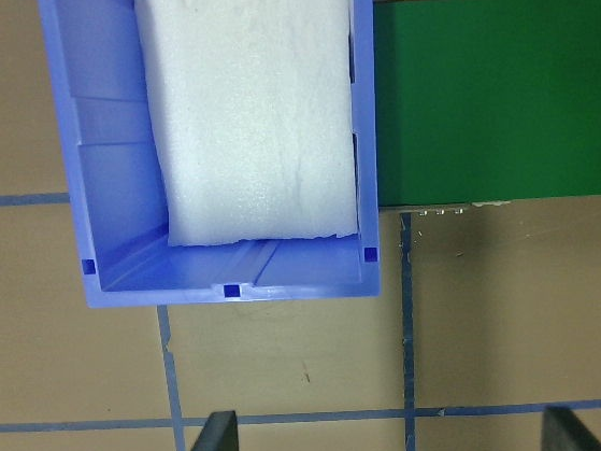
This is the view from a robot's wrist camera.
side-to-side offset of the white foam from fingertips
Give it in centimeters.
9 cm left.
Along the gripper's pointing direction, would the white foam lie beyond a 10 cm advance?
Yes.
